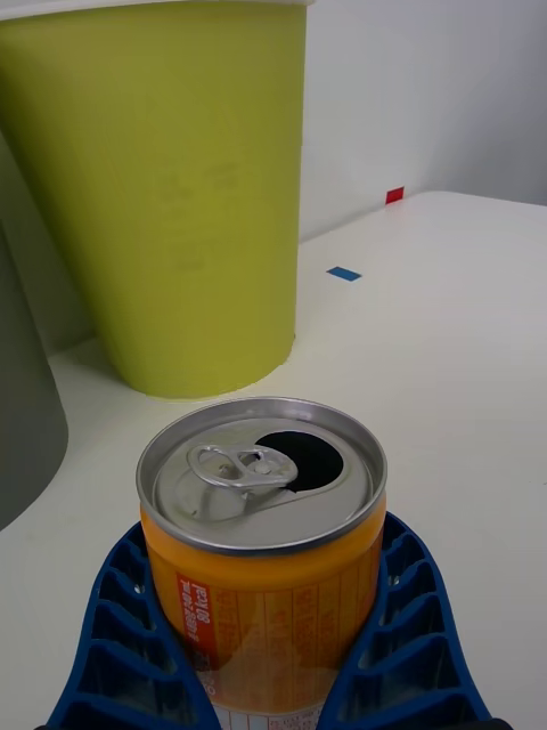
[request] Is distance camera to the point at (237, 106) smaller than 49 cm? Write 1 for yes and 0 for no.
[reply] 1
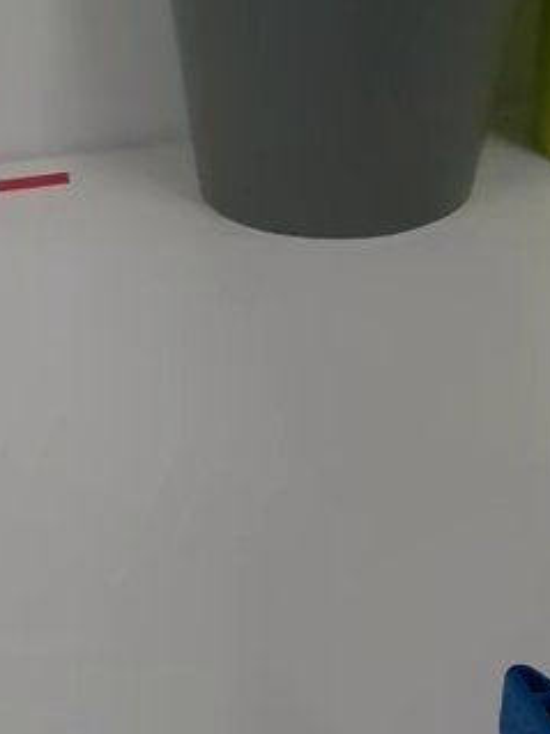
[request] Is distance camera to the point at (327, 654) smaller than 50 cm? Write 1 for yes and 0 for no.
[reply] 1
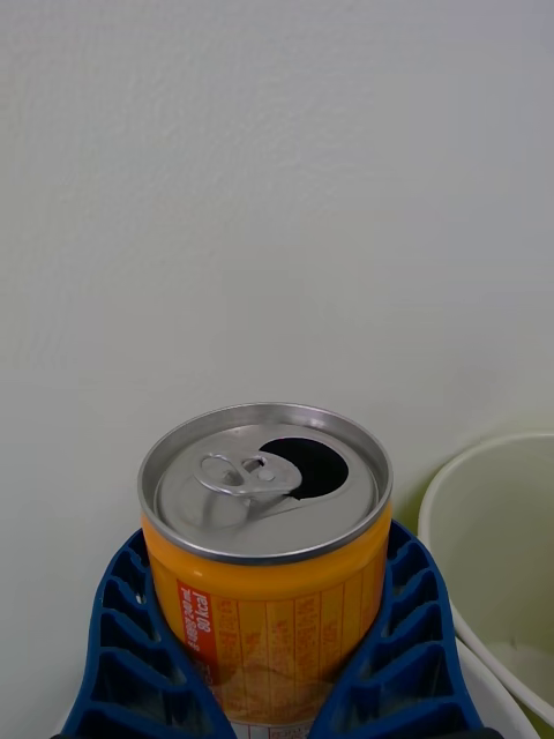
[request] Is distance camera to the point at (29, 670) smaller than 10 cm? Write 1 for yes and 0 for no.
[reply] 0
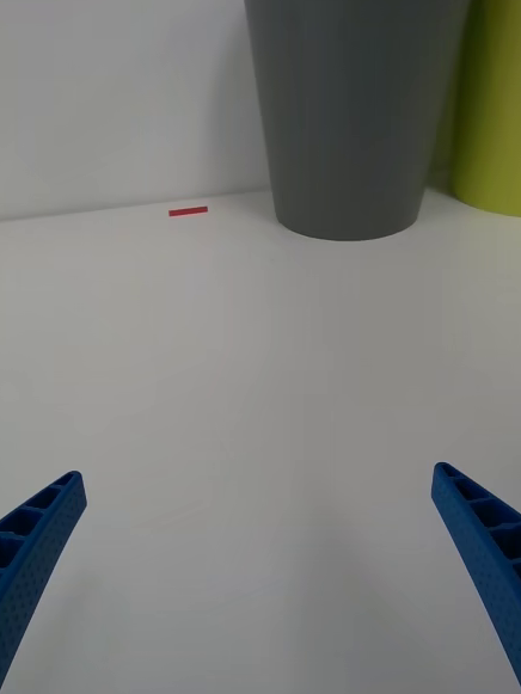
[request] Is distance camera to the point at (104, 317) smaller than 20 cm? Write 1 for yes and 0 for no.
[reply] 0
